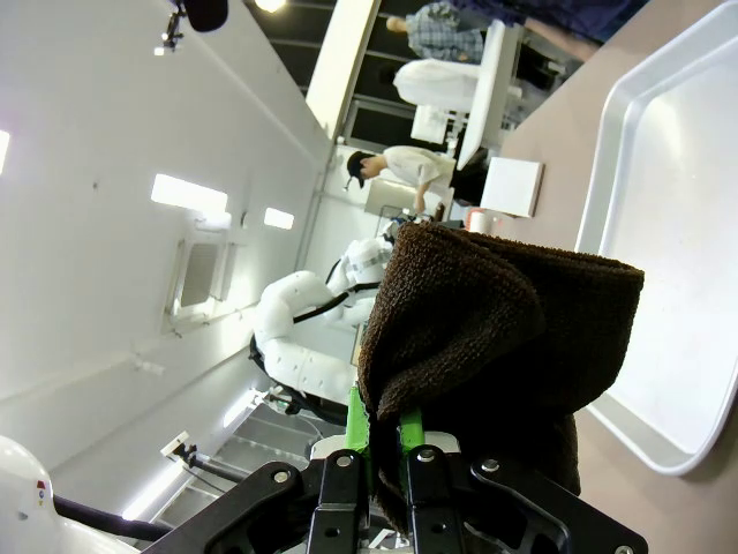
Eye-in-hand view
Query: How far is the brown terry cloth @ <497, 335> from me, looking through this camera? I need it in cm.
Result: 11.3 centimetres
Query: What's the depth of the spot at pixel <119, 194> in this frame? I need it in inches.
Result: 80.5 inches
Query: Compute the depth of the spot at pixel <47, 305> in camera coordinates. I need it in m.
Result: 1.650 metres
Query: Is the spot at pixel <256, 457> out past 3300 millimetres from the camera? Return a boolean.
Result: True
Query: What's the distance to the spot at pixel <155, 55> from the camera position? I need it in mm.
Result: 1943 millimetres
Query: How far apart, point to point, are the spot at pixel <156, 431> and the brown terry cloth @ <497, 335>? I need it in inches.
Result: 138.2 inches
